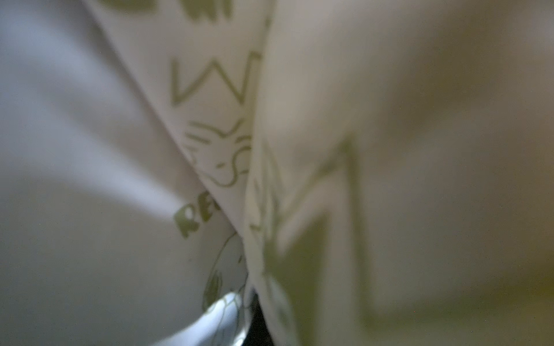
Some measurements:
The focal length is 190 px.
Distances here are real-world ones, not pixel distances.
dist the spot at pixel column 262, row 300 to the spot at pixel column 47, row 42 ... 3 inches
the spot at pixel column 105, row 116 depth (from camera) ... 2 inches
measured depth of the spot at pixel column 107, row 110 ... 2 inches
